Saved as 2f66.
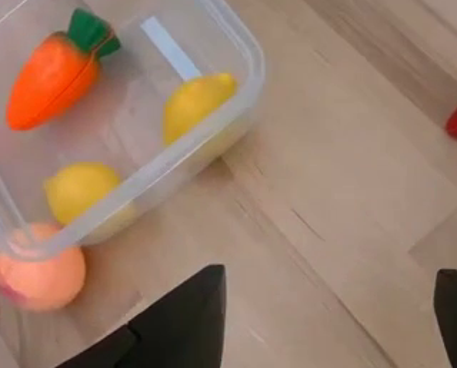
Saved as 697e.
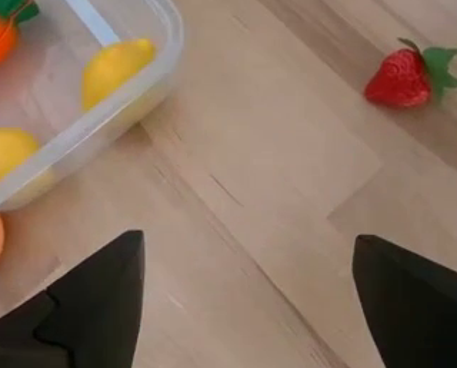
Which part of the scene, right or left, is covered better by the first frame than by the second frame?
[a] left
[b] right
[a] left
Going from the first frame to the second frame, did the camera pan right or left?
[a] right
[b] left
[a] right
